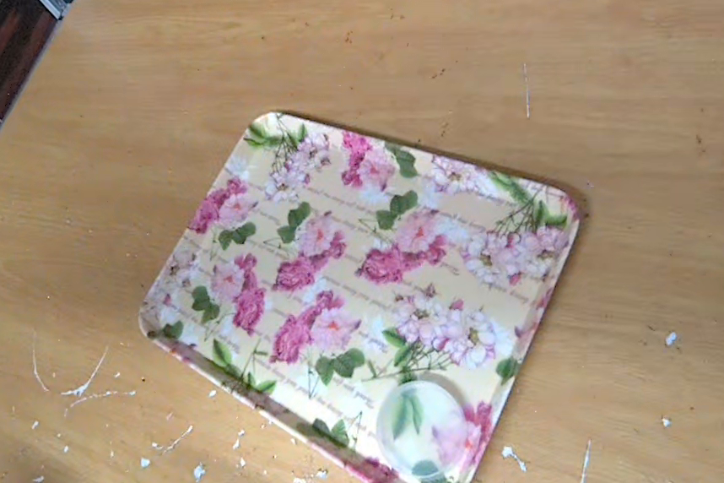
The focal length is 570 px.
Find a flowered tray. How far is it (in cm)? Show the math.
Pixel: (364, 265)
Opposite edges: (289, 431), (414, 149)
Apparent size = √((414 - 289)² + (431 - 149)²) = 308 px
Real size ≈ 21.6 cm
Distance from the camera = focal length · real size / apparent size = 570 · 21.6 / 308 = 40.0 cm
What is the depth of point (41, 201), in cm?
61.5
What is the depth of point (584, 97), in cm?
41.1
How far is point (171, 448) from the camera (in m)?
0.426
